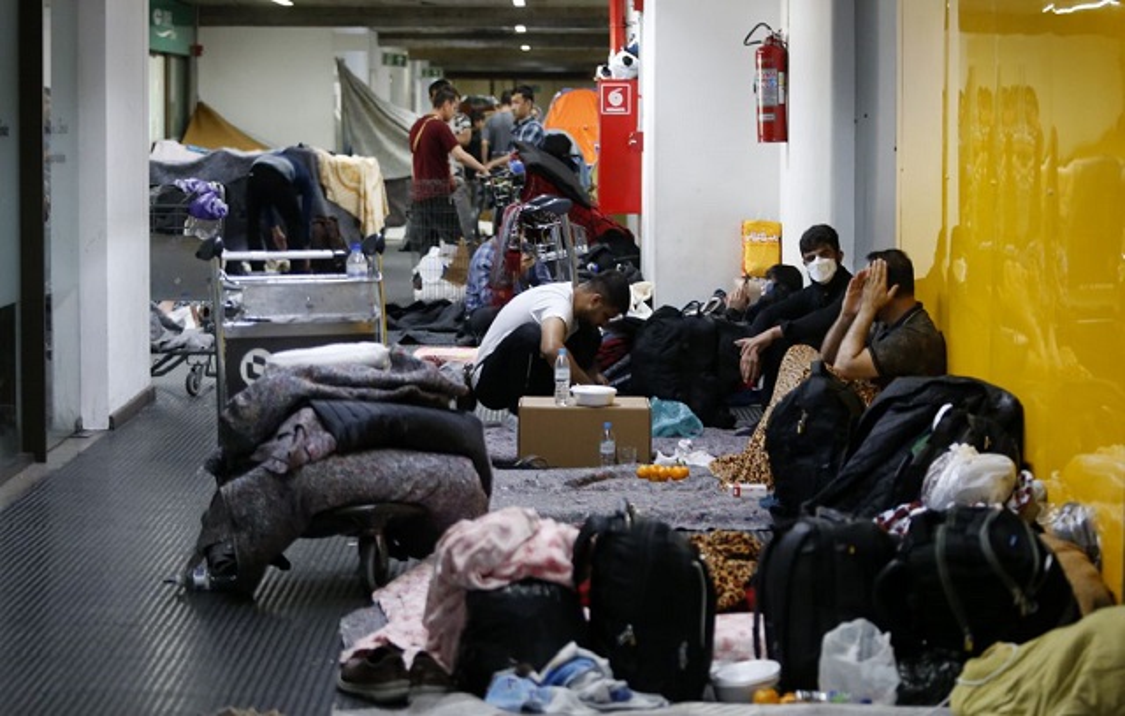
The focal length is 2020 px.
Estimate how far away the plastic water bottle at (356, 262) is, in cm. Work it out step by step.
Edges: (356, 242), (356, 277)
Physical size ≈ 16.5 cm
Apparent size = 277 − 242 = 35 px
Depth = focal length × physical size / apparent size = 2020 × 16.5 / 35 = 952.3 cm
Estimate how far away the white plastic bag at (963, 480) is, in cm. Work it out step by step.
Edges: (924, 478), (1017, 471)
Physical size ≈ 28.6 cm
Apparent size = √((1017 − 924)² + (478 − 471)²) = 93 px
Depth = focal length × physical size / apparent size = 2020 × 28.6 / 93 = 621.2 cm
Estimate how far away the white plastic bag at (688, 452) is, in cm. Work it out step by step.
Edges: (655, 452), (715, 457)
Physical size ≈ 26.8 cm
Apparent size = √((715 − 655)² + (457 − 452)²) = 60 px
Depth = focal length × physical size / apparent size = 2020 × 26.8 / 60 = 902.3 cm
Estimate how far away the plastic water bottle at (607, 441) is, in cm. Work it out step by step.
Edges: (606, 421), (608, 466)
Physical size ≈ 19.5 cm
Apparent size = √((608 − 606)² + (466 − 421)²) = 45 px
Depth = focal length × physical size / apparent size = 2020 × 19.5 / 45 = 875.3 cm
